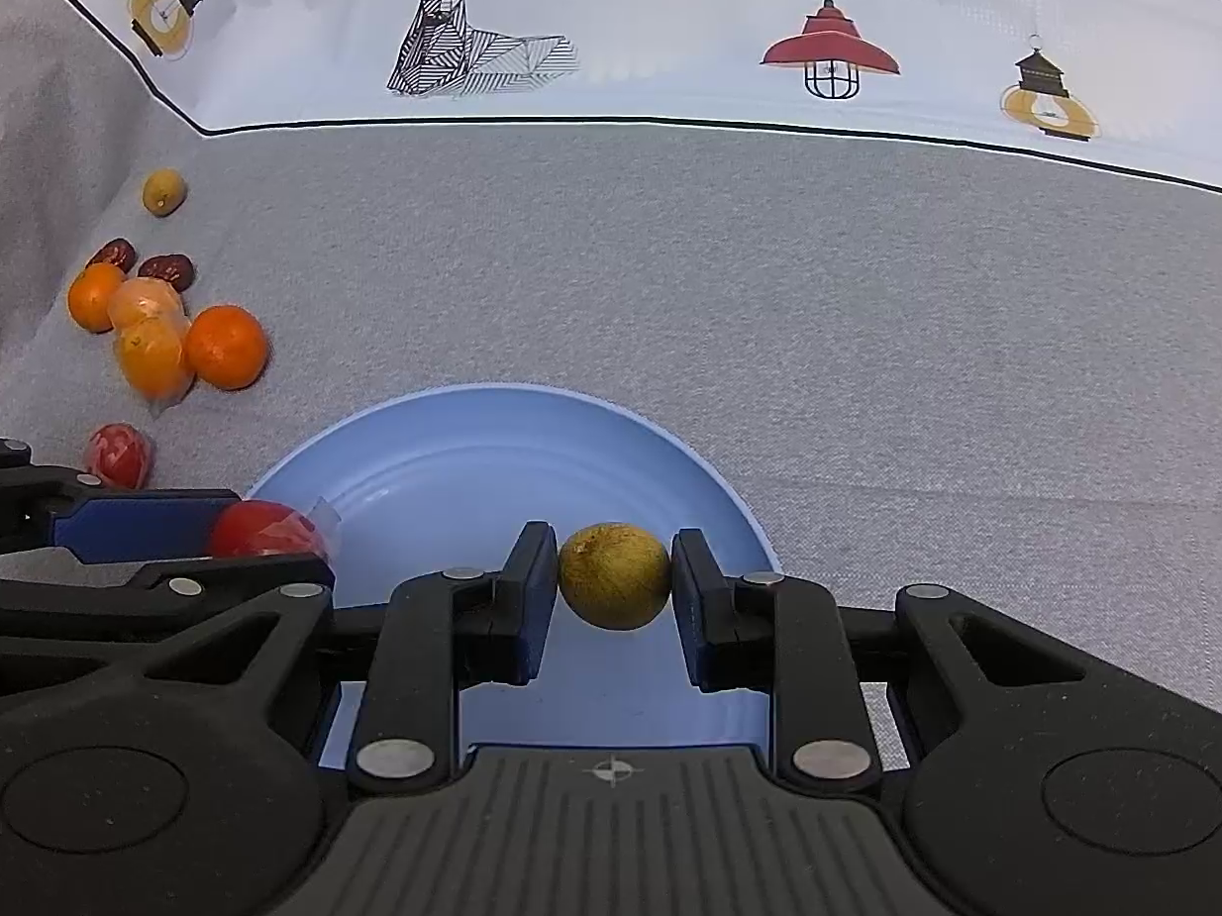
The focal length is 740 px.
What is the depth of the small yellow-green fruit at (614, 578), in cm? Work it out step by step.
Actual size ≈ 2.0 cm
Opposite edges: (614, 523), (614, 630)
Size in the image = 630 − 523 = 107 px
Depth = focal length × actual size / size in the image = 740 × 2.0 / 107 = 13.8 cm
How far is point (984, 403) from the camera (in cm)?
26.5
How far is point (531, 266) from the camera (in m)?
0.333
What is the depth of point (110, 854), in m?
0.037
